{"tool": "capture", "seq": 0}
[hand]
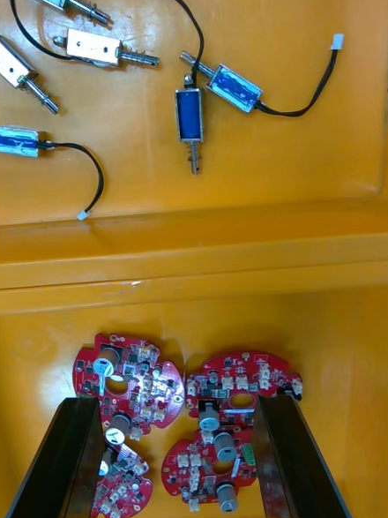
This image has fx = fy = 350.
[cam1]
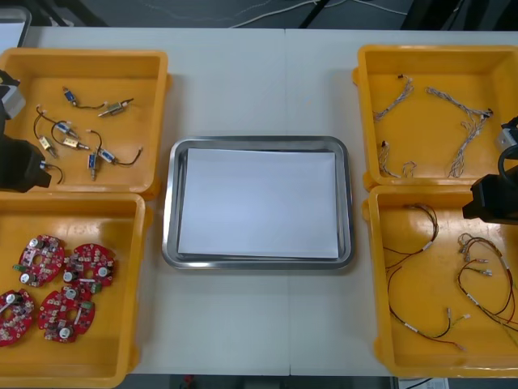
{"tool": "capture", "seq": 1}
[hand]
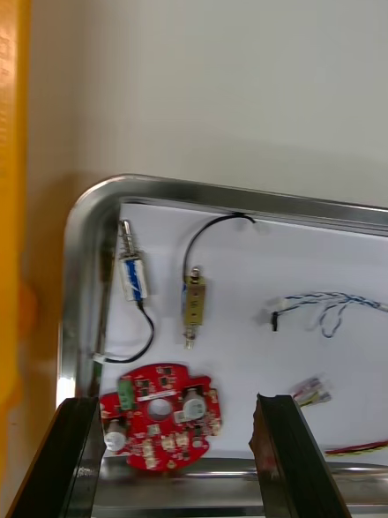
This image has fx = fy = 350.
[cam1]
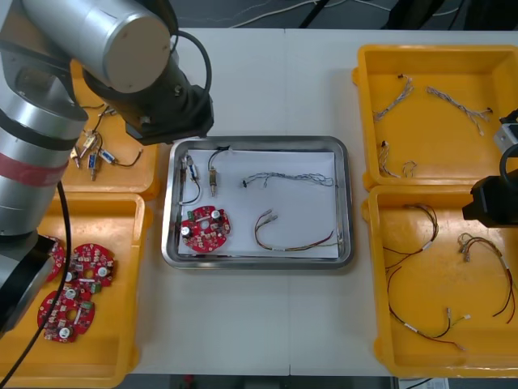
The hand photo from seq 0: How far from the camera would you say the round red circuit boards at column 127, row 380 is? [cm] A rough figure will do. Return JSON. {"value_cm": 28}
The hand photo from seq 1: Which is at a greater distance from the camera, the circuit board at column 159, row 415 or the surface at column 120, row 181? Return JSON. {"value": "circuit board at column 159, row 415"}
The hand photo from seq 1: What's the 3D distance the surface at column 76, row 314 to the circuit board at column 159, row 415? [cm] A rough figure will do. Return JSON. {"value_cm": 12}
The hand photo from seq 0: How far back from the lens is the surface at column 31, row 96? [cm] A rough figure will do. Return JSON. {"value_cm": 21}
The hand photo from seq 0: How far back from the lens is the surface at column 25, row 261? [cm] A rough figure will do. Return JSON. {"value_cm": 18}
